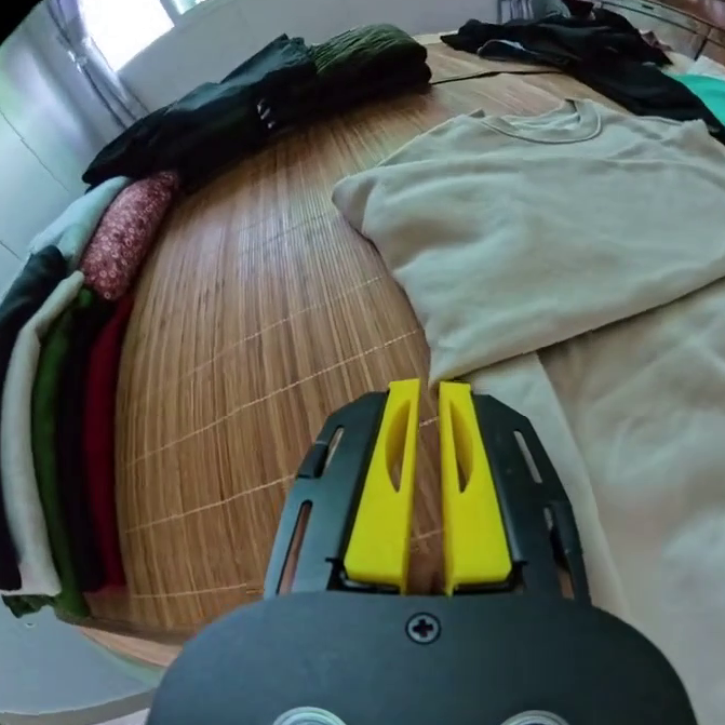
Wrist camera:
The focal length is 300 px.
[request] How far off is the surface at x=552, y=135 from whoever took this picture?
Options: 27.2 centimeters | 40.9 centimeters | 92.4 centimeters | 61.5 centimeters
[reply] 61.5 centimeters
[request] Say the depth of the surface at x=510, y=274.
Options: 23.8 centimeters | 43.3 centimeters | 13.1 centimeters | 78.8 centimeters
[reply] 43.3 centimeters
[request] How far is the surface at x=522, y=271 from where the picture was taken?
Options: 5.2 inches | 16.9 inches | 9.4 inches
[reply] 16.9 inches
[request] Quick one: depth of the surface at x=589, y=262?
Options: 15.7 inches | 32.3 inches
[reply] 15.7 inches
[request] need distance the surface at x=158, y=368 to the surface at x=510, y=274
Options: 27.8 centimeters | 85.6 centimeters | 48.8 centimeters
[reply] 85.6 centimeters
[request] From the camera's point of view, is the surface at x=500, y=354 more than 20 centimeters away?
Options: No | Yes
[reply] Yes
